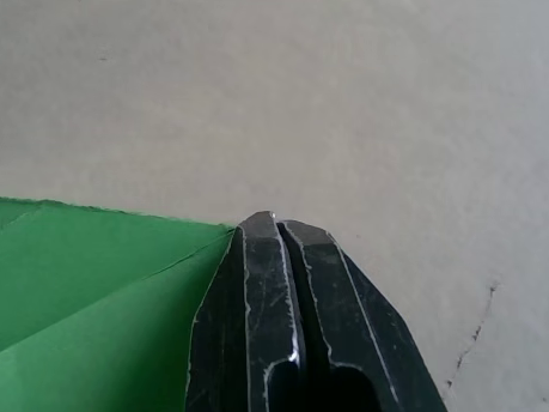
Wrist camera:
How far back from the spot at pixel (340, 264) is the spot at pixel (98, 219) along the optical axis in cm?
=> The spot at pixel (98, 219) is 3.1 cm farther back.
Based on this photo, what's the distance between the spot at pixel (492, 147) and the spot at pixel (34, 290) in cm?
=> ~11.5 cm
Where along the depth axis is the spot at pixel (439, 85), counting from the camera in cm?
=> Close to 13.4 cm.
Say how far the spot at pixel (470, 242) is from the spot at pixel (340, 264). (Unit: cm)
=> Roughly 4.8 cm in a straight line.
Camera distance of the spot at pixel (492, 147) in cm?
=> Estimated at 12.3 cm.
Depth reading at the spot at pixel (397, 6) in cm?
=> Close to 14.9 cm.
How far from the spot at pixel (397, 6) is the spot at pixel (439, 85) in cm?
=> Looks like 3.5 cm.
